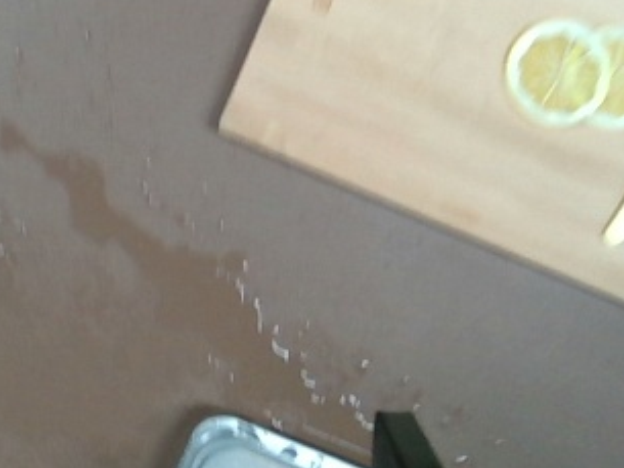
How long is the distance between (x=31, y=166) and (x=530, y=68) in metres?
0.292

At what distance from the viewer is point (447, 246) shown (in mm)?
489

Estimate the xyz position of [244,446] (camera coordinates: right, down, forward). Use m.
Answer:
(-0.038, 0.115, 0.445)

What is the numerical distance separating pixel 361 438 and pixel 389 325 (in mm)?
69

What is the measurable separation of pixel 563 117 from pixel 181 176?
0.223m

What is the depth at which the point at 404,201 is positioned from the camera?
468 mm

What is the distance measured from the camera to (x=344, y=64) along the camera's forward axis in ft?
1.482

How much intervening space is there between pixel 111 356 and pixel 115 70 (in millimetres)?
166

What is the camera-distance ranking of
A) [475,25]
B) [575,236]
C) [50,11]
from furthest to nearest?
[575,236] → [475,25] → [50,11]

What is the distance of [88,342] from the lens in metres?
0.455

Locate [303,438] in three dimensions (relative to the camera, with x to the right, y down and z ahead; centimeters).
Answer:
(-0.7, 12.0, 48.6)

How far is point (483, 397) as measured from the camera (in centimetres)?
50.5

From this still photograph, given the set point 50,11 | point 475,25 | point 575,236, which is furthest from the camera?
point 575,236

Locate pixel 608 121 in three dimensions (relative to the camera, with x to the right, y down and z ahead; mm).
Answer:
(171, -67, 487)

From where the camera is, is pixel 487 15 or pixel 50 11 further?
pixel 487 15

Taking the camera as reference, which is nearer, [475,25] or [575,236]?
[475,25]

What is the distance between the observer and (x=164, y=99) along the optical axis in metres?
0.446

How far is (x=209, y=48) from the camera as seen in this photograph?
447 millimetres

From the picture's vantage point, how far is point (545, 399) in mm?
513

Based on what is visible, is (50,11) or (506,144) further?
(506,144)

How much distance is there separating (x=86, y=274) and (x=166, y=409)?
9.2cm

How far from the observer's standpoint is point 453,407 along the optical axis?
0.502m

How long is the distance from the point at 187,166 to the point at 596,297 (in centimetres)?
25.8
